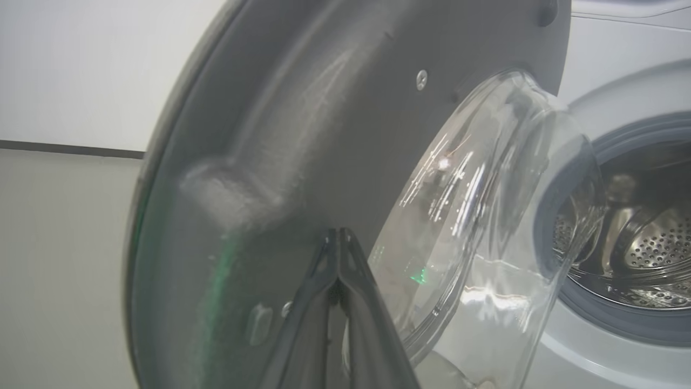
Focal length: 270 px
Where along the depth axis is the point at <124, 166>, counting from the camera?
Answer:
It's about 114.5 centimetres away.
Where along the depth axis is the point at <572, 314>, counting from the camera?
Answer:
It's about 40.5 centimetres away.
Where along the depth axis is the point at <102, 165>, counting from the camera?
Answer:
It's about 114.5 centimetres away.
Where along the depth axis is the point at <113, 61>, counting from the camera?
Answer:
It's about 91.6 centimetres away.
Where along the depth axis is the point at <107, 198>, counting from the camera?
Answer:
It's about 101.3 centimetres away.
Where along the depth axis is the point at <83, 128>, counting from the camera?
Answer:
It's about 109.6 centimetres away.
